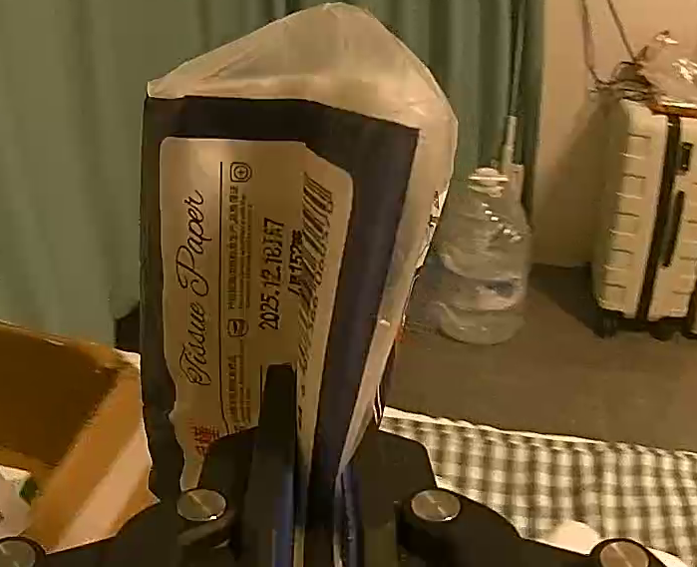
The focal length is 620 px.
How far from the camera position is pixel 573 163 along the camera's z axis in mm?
1863

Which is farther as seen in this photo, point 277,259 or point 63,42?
point 63,42

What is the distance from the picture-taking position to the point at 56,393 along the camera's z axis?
0.403 m

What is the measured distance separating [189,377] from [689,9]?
76.09 inches

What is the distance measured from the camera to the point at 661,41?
4.860 feet

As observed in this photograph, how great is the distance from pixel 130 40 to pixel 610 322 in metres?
1.487

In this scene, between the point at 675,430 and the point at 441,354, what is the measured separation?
25.59 inches

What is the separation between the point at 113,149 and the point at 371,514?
4.772 ft

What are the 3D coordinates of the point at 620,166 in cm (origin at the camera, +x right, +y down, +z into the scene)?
(70.5, -28.8, 145.8)

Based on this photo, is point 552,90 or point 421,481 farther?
point 552,90

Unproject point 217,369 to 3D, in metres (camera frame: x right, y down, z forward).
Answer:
(-0.025, 0.017, 0.116)

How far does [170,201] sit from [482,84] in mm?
1963

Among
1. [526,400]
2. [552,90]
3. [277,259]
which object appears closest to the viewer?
[277,259]

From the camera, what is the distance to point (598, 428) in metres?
1.350

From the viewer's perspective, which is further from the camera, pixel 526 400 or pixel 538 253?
pixel 538 253

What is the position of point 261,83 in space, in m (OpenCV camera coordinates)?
(-0.013, -0.031, 0.092)

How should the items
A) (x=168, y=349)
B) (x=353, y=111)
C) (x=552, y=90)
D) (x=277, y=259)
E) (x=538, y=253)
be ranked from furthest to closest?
(x=538, y=253), (x=552, y=90), (x=168, y=349), (x=277, y=259), (x=353, y=111)

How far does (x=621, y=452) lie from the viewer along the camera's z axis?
458 millimetres

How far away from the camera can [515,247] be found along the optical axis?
1.526m

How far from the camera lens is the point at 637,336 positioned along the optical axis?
164.5 cm

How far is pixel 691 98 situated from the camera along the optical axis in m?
1.335

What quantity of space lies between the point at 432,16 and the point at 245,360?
1.961 m

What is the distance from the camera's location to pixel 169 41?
59.52 inches
